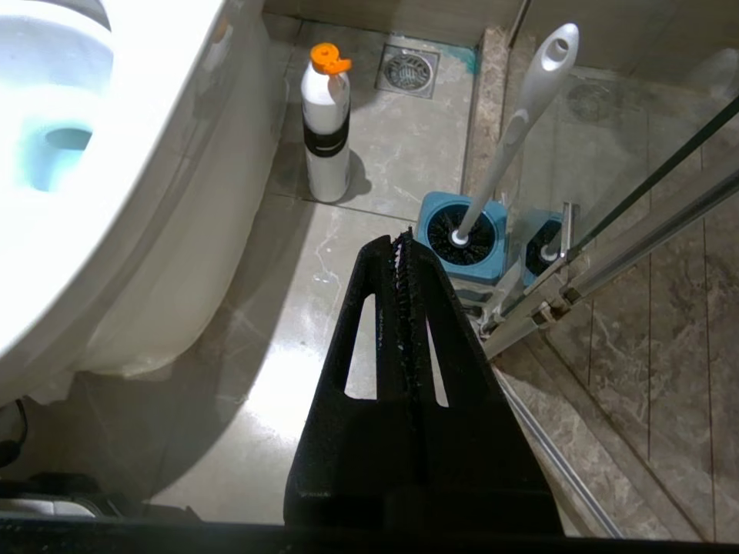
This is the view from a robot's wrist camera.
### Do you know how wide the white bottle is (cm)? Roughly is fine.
approximately 6 cm

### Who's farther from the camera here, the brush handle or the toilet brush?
the toilet brush

